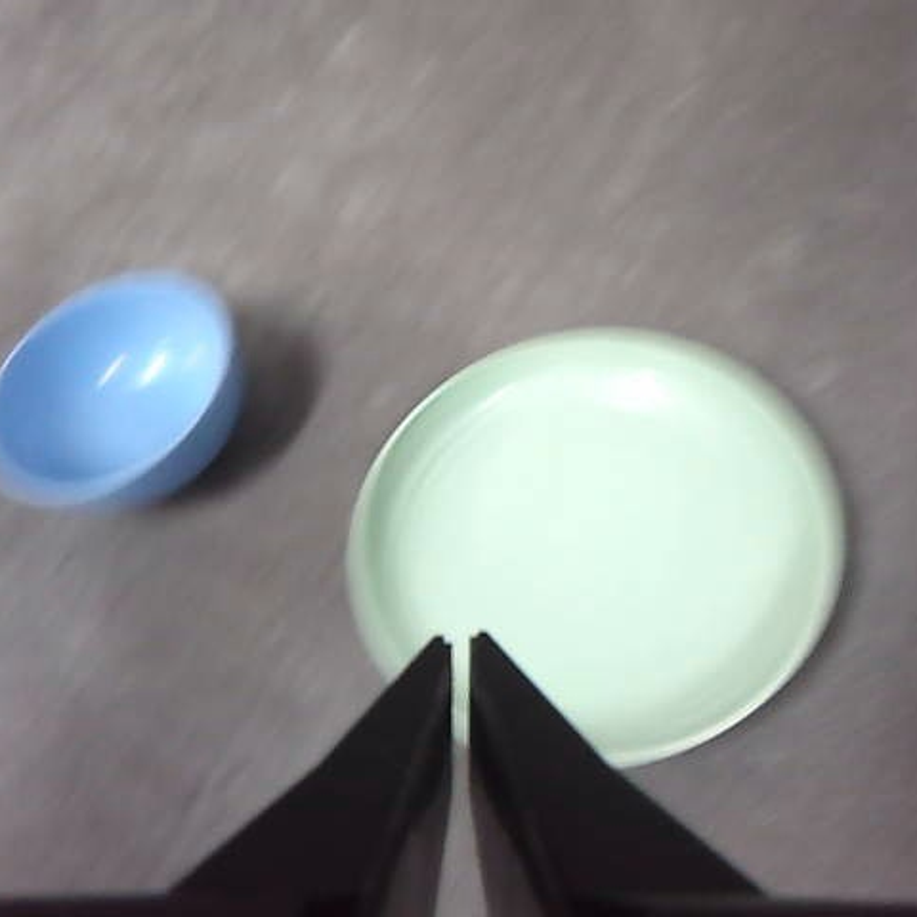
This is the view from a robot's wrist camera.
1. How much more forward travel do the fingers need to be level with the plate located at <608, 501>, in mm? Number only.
248
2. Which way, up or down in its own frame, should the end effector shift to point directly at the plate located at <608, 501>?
down
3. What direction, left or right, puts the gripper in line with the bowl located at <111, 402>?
left
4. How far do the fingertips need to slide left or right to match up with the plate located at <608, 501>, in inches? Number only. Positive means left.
-2.7
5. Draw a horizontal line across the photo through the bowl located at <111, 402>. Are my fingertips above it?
no
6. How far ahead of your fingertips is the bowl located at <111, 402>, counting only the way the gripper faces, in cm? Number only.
35.4
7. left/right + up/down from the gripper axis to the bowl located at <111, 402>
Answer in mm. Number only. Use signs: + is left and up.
191, -74
